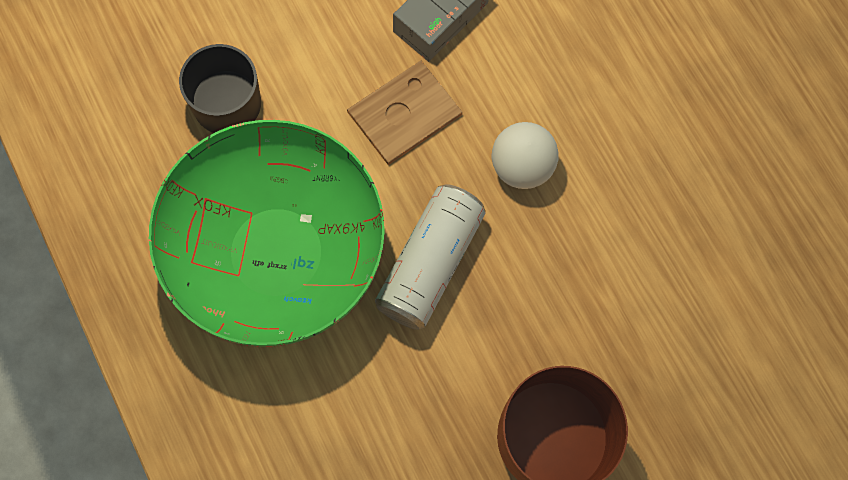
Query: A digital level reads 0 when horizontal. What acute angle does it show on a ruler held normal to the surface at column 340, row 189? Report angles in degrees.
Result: ~44°.
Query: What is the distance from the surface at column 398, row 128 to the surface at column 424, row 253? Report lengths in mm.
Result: ~150 millimetres.
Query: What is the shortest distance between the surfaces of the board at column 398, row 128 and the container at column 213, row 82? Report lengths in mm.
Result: ~87 millimetres.
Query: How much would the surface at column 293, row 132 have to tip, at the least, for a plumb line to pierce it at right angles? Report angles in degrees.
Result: ~79°.
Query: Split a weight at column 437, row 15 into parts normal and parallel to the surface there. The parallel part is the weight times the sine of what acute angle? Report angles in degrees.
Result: ~0°.
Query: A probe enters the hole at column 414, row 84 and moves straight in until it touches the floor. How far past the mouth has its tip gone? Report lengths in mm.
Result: ~5 millimetres.
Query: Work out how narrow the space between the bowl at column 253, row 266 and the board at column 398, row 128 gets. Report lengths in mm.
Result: ~60 millimetres.
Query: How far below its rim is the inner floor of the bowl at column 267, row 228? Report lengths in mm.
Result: ~79 millimetres.
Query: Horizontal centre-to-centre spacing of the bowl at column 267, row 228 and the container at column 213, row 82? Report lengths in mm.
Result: ~166 millimetres.
